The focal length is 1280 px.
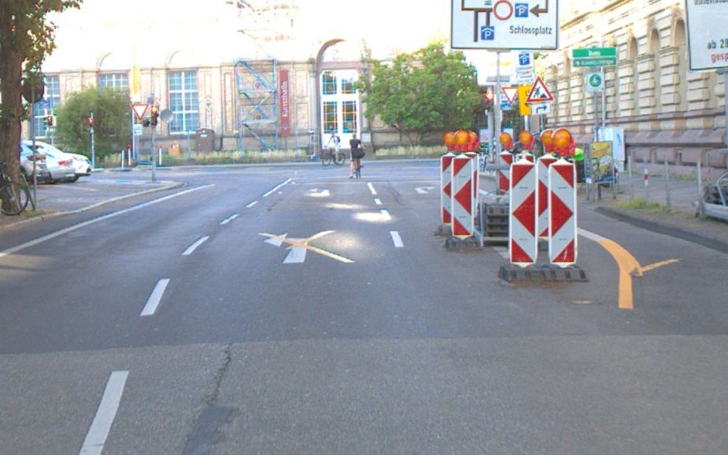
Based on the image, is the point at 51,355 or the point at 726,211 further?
the point at 726,211

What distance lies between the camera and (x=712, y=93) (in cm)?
3425

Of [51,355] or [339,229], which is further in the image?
[339,229]

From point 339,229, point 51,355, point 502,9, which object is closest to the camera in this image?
point 51,355

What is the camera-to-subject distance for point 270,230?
21.2 metres

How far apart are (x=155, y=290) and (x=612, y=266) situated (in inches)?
209

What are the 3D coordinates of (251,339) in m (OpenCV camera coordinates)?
(-0.87, 0.82, 9.85)

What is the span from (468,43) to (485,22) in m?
0.39

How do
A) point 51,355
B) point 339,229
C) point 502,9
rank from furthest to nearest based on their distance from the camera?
point 339,229 > point 502,9 > point 51,355

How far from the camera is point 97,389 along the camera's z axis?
26.3 ft

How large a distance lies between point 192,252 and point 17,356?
8018 millimetres

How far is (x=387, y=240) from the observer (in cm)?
1847

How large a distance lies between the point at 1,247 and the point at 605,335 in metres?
13.7

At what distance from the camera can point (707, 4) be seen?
1990cm

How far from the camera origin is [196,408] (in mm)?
7309

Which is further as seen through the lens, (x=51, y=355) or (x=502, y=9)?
(x=502, y=9)

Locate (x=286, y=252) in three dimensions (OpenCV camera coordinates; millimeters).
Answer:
(-1031, 315, 16909)

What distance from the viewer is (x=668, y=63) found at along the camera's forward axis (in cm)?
3765

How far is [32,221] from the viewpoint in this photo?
1072 inches

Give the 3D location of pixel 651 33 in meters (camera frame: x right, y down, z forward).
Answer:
(8.98, -5.76, 39.85)

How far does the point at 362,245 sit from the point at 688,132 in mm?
19928

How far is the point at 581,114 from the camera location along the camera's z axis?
50639 mm

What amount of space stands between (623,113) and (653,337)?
116ft
